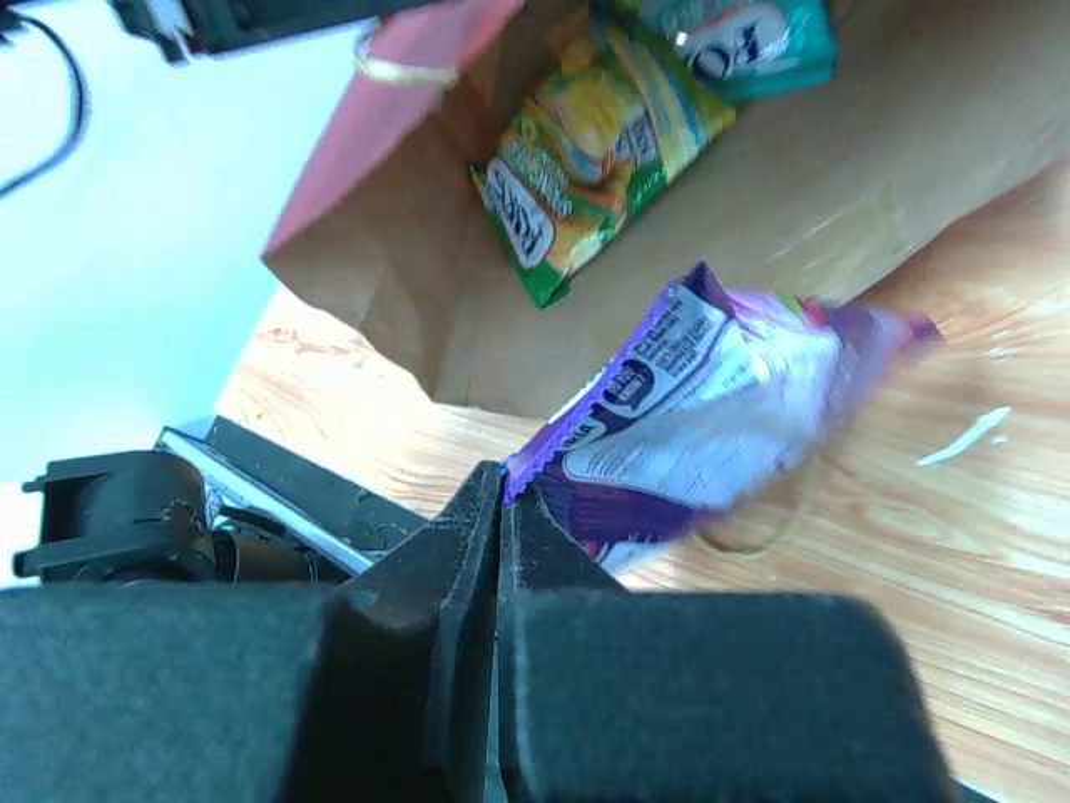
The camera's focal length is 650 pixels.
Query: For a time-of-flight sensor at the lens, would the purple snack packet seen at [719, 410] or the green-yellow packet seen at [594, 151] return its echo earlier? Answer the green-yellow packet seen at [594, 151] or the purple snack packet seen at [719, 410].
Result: The purple snack packet.
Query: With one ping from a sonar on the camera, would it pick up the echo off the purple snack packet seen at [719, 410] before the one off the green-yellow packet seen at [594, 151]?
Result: Yes.
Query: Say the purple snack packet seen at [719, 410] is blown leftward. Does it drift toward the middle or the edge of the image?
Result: The middle.
